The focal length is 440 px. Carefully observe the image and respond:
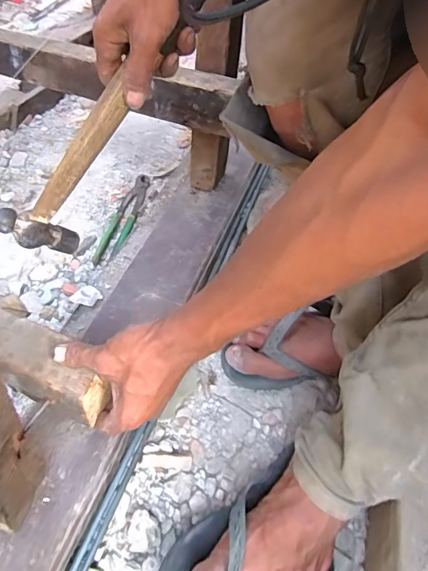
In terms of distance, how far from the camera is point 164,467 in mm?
574

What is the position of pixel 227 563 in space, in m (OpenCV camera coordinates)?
(0.009, 0.255, 0.474)

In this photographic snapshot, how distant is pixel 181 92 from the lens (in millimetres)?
611

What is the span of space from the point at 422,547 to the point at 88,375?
335 millimetres

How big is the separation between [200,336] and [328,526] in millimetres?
268

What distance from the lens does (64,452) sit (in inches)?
19.36

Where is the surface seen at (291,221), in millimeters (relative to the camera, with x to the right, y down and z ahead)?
(49, -43, 286)

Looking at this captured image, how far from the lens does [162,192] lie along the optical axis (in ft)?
2.586

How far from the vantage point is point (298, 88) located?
305mm

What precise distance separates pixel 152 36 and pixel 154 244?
384mm

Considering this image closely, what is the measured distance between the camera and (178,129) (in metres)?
1.005

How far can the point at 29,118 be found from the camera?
1059 millimetres

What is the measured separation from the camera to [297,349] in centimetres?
62.2

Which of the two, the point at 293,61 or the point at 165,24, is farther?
the point at 165,24

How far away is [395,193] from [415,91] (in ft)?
0.172

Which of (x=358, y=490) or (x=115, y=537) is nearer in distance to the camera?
(x=358, y=490)

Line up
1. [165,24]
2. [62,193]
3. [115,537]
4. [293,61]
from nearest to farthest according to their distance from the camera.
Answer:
1. [293,61]
2. [165,24]
3. [62,193]
4. [115,537]

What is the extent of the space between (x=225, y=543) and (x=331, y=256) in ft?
1.144

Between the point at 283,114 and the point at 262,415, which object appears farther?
the point at 262,415

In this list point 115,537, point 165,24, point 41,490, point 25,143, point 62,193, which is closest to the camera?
point 165,24

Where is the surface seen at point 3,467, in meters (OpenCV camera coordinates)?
(-0.176, 0.148, 0.383)

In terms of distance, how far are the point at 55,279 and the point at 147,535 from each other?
1.167ft

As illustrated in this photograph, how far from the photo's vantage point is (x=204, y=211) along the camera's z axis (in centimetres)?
75.0
